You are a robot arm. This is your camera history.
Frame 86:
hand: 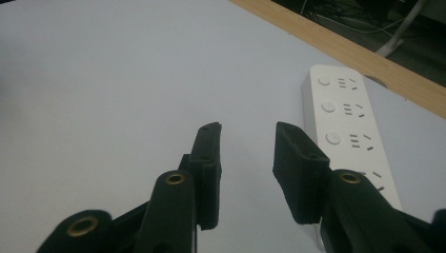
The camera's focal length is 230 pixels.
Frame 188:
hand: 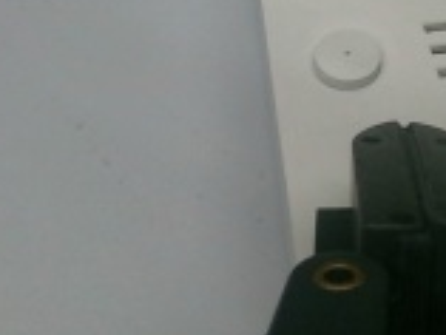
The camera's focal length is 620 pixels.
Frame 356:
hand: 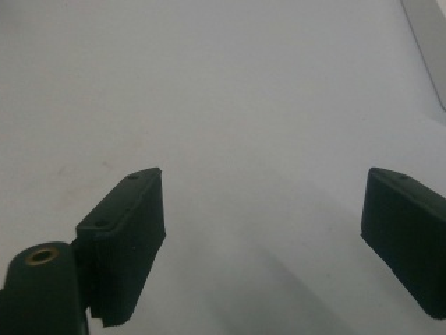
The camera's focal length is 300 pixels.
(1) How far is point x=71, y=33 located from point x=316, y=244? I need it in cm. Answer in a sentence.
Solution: It comes to 25.4 centimetres.
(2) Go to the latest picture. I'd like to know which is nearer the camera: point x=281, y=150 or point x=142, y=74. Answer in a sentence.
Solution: Point x=281, y=150 is closer to the camera.
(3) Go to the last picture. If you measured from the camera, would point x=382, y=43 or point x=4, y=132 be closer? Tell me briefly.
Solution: Looks like point x=4, y=132.
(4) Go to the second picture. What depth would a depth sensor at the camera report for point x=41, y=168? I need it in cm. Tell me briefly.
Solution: About 16.2 centimetres from the camera.
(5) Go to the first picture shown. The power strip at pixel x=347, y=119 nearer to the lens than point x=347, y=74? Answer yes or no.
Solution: yes
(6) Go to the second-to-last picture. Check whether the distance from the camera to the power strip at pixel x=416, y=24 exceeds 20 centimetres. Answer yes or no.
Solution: no
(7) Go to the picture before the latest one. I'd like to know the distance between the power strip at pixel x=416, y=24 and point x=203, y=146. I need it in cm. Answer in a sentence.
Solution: My estimate is 6.1 centimetres.
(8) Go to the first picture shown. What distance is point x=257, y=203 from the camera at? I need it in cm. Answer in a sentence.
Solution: The depth is 22.2 centimetres.
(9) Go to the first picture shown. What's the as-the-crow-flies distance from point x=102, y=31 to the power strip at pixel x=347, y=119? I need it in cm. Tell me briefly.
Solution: Just about 38.8 centimetres.
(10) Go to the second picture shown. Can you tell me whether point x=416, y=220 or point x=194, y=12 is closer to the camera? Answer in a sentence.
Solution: Point x=416, y=220 is in front.
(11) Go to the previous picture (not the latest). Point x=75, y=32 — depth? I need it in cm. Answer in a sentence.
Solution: I'd estimate 18.3 centimetres.
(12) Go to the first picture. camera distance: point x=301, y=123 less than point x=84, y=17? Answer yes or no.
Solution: yes
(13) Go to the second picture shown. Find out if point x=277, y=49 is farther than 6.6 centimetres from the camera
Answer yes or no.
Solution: yes
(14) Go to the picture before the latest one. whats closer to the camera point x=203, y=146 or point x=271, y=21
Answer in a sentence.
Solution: I'd say point x=271, y=21.
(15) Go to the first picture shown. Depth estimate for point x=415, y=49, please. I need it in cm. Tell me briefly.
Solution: Around 145.6 centimetres.
